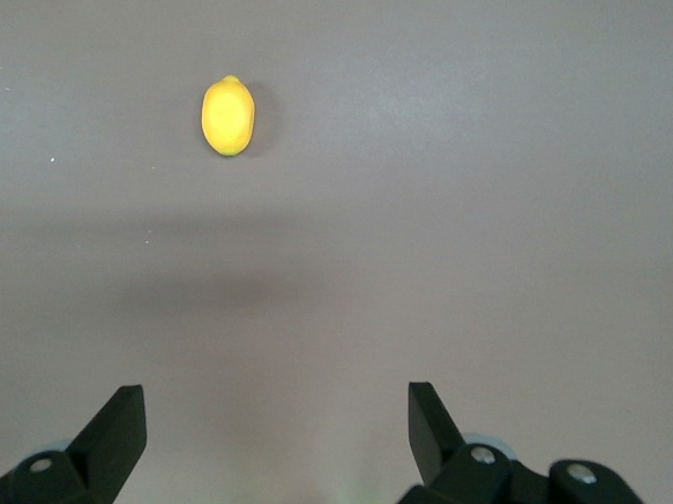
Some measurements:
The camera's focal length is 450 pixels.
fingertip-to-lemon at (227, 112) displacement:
0.073m to the left, then 0.150m up, then 0.352m forward
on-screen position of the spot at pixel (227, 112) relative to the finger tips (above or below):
above
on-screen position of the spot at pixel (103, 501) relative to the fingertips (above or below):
below
